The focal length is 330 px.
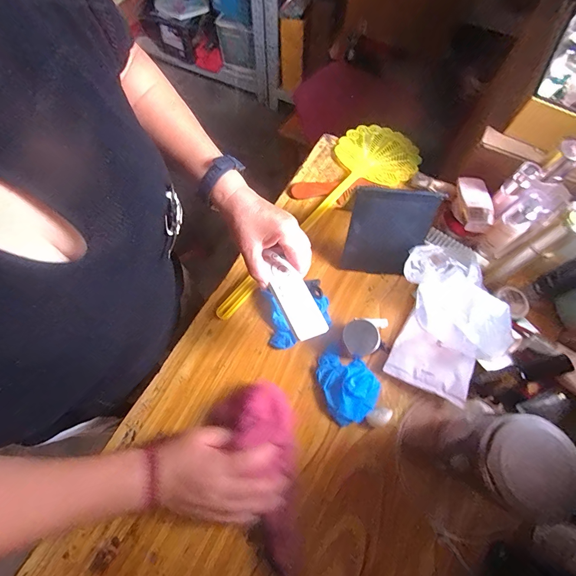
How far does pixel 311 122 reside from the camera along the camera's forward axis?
1556mm

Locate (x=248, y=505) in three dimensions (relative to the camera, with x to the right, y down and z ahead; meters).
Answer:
(-0.045, 0.247, 0.370)

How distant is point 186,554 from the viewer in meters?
0.38

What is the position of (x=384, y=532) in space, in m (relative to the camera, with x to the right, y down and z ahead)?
(0.116, 0.293, 0.392)

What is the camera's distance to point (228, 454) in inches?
14.92

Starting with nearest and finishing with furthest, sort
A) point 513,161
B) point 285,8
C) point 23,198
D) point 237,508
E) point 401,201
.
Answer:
point 23,198, point 237,508, point 401,201, point 513,161, point 285,8

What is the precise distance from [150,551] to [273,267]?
0.36 m

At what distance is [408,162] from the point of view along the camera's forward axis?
579 mm

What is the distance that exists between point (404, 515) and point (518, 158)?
1.673ft

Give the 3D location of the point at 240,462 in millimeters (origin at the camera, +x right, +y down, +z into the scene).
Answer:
(-54, 201, 376)

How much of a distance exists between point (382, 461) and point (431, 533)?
0.300 feet

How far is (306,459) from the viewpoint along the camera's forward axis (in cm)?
41.3

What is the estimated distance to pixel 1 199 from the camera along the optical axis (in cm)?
17.2

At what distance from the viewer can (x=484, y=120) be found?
115.5cm

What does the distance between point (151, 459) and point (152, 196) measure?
0.930ft

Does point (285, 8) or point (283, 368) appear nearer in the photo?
point (283, 368)

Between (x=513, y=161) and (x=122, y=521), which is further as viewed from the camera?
(x=513, y=161)

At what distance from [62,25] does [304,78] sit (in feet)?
4.87

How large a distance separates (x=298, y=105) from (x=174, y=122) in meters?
1.36

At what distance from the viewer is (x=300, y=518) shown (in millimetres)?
382

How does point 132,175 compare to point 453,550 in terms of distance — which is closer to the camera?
point 132,175

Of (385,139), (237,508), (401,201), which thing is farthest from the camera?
(385,139)

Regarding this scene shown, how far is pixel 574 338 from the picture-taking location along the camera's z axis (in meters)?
0.44
